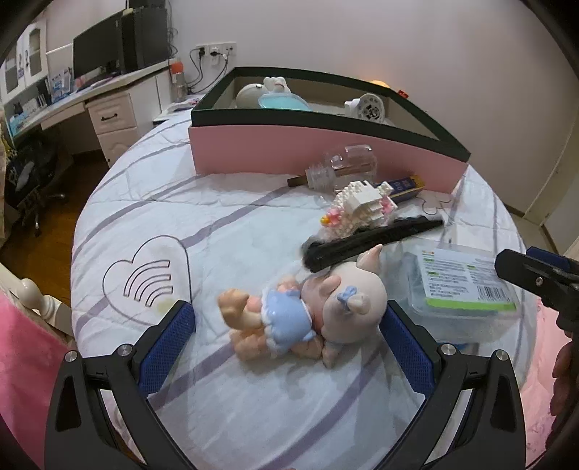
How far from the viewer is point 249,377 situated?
90 millimetres

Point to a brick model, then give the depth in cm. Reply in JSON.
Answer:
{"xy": [362, 206], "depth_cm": 12.0}

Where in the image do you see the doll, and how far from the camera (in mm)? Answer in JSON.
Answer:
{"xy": [308, 315], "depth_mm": 93}

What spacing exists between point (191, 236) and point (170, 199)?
0.148 ft

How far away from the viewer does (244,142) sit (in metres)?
0.165

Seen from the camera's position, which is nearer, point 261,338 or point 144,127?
point 261,338

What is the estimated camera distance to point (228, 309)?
8.0cm

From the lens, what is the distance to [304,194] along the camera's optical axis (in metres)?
0.174

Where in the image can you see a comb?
(373, 242)

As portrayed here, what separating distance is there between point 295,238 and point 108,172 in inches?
8.50

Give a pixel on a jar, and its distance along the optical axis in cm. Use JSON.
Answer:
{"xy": [342, 168], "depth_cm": 17.0}

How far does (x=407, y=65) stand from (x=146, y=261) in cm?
156.5

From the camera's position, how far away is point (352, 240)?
10.4cm

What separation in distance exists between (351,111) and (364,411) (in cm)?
31.7

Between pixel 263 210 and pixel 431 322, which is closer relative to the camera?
pixel 431 322

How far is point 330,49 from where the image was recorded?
0.906 meters

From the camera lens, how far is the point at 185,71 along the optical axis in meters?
0.987

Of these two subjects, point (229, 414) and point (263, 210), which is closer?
point (229, 414)

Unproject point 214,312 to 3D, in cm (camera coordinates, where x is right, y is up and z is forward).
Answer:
(-3.7, -3.9, 10.9)

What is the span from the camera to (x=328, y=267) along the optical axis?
0.334 feet

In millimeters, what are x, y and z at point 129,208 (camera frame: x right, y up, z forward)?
(-123, 24, 146)
